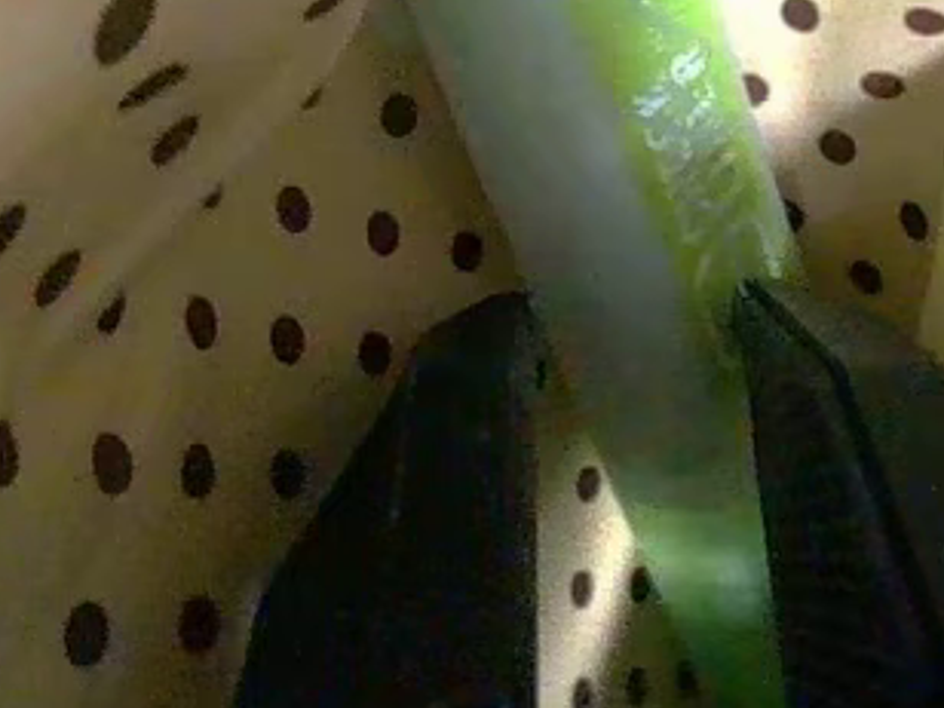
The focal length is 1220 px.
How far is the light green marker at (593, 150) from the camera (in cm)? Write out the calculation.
True size: about 2.3 cm
Opposite edges: (482, 186), (745, 102)
Size in the image = sqrt((745 - 482)^2 + (186 - 102)^2) = 276 px
Depth = focal length * true size / size in the image = 1220 * 2.3 / 276 = 10.2 cm
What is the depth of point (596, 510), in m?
0.111
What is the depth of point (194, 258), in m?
0.090
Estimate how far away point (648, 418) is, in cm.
10.4
